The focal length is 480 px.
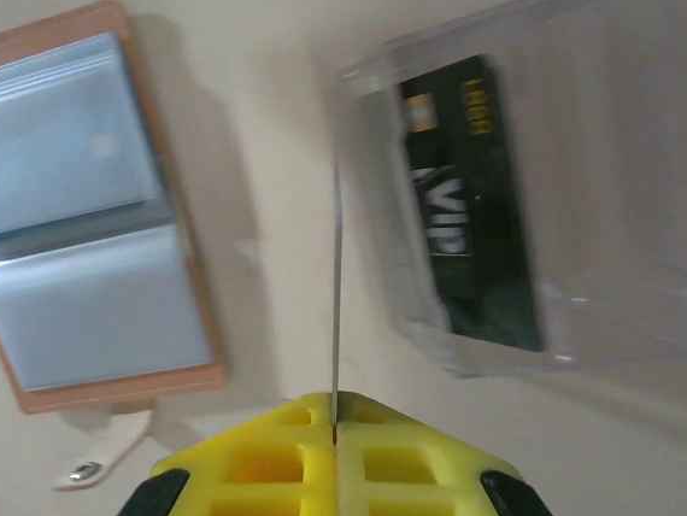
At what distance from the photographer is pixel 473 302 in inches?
6.21

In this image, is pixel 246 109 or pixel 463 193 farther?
pixel 246 109

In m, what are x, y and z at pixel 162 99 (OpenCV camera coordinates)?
(-0.071, -0.062, 0.181)

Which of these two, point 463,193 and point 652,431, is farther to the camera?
point 652,431

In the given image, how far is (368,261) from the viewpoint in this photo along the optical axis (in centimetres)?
18.9

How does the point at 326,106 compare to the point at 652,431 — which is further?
the point at 652,431

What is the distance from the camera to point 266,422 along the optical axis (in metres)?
0.077

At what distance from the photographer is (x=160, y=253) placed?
0.187 m

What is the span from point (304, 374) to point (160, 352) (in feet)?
0.201

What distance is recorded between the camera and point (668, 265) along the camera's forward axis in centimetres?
18.0

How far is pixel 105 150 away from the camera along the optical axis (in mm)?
174

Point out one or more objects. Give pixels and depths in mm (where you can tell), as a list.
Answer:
- clear plastic case (620, 140)
- dark VIP card (475, 212): 146 mm
- card holder (172, 188): 188 mm
- credit card (336, 297): 194 mm

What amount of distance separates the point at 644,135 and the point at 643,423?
0.378 feet

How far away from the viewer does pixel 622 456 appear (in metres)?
0.201

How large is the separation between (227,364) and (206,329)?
0.020 meters

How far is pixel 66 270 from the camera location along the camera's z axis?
0.626 feet

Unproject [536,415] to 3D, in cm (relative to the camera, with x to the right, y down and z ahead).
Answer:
(8.0, 6.5, 20.0)

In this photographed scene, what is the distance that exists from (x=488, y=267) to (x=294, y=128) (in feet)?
0.288
